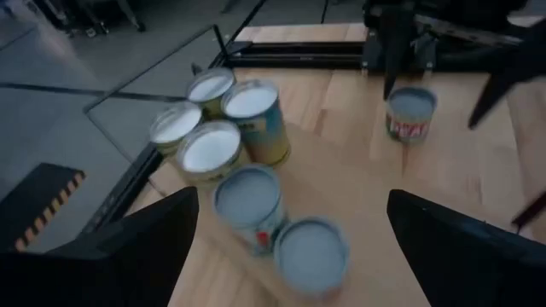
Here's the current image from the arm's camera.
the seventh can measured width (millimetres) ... 59
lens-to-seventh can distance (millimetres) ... 370
